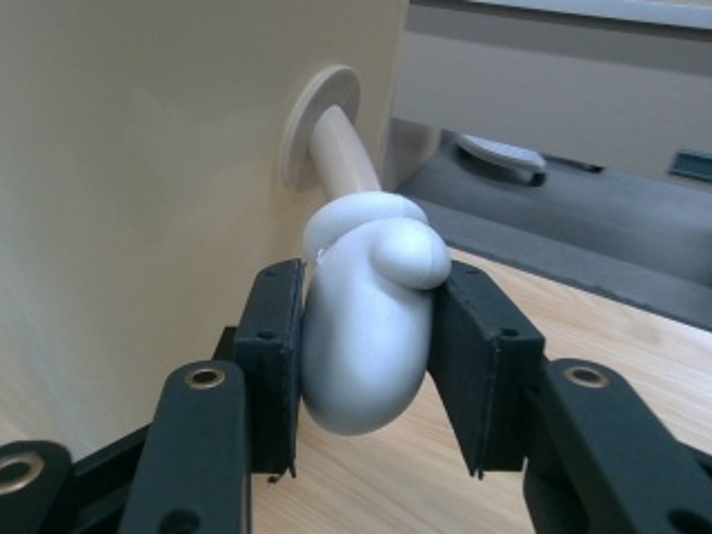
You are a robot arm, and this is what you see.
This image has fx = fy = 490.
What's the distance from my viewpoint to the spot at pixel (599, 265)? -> 149.8 cm, roughly.
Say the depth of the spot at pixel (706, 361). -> The depth is 35.9 cm.
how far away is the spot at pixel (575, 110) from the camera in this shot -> 127.0 cm.
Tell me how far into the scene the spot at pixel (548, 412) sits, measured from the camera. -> I'd say 6.9 cm.
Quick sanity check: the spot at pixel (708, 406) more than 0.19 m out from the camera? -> Yes
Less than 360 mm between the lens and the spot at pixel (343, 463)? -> Yes
